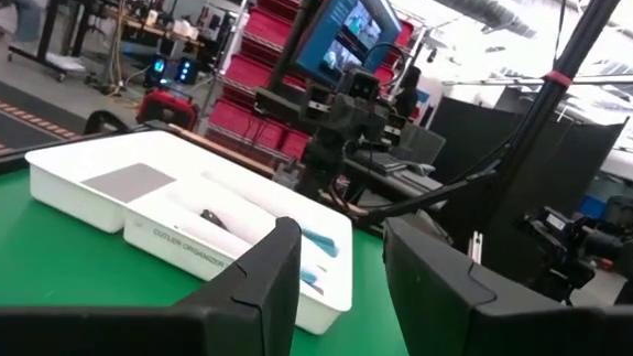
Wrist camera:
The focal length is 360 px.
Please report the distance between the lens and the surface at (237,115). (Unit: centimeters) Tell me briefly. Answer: 274.4 centimetres from the camera.
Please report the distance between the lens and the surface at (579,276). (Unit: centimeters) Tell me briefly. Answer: 80.4 centimetres from the camera.
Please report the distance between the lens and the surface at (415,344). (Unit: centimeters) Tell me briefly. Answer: 8.3 centimetres from the camera.
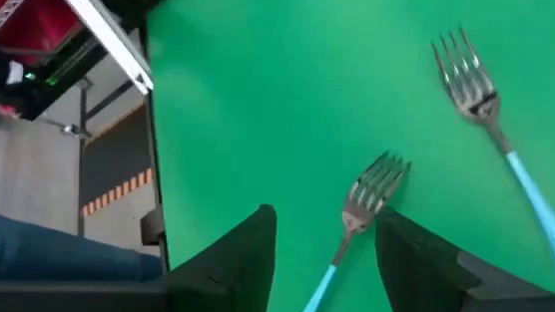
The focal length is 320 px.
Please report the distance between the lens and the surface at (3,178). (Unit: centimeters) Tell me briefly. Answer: 264.0 centimetres from the camera.
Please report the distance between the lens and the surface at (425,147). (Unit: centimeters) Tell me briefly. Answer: 19.0 centimetres from the camera.
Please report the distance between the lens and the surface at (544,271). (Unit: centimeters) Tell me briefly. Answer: 14.5 centimetres from the camera.
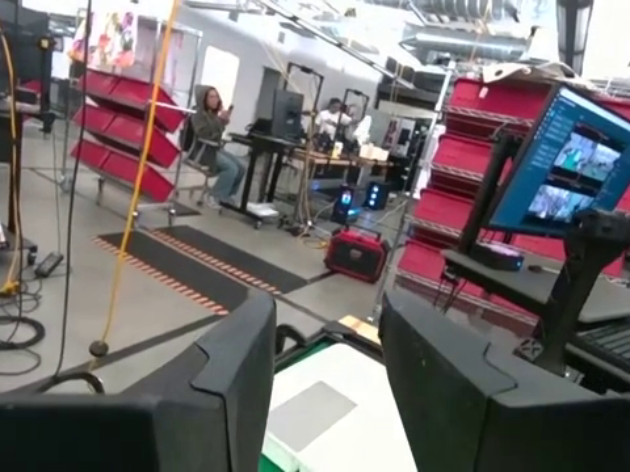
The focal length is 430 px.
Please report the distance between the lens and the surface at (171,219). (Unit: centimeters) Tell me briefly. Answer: 427.0 centimetres from the camera.
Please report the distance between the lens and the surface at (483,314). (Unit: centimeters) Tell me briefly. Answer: 271.2 centimetres from the camera.
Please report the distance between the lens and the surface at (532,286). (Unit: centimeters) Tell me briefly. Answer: 121.7 centimetres from the camera.
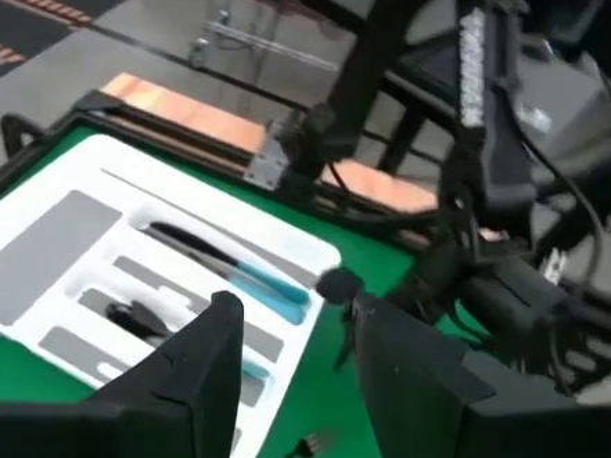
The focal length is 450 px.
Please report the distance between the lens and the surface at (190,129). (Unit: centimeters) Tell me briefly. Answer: 73.9 centimetres from the camera.
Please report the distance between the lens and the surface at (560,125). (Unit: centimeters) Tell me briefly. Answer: 102.3 centimetres from the camera.
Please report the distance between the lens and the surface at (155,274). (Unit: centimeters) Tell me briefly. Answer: 53.9 centimetres from the camera.
